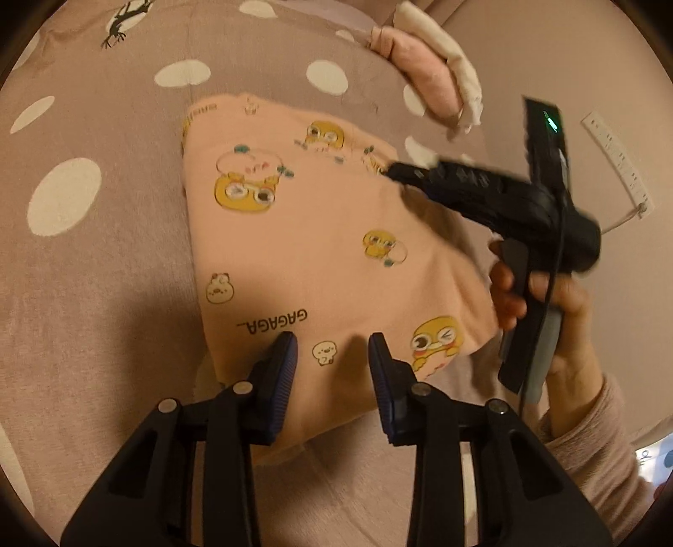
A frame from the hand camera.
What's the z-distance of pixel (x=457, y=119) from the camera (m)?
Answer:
0.402
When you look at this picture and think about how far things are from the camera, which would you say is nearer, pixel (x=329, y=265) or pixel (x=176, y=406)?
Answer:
pixel (x=176, y=406)
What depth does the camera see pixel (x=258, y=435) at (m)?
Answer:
0.063
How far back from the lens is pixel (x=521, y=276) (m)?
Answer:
0.146
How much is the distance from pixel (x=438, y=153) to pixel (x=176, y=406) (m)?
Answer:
0.420
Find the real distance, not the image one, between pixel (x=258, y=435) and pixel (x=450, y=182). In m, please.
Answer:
0.166
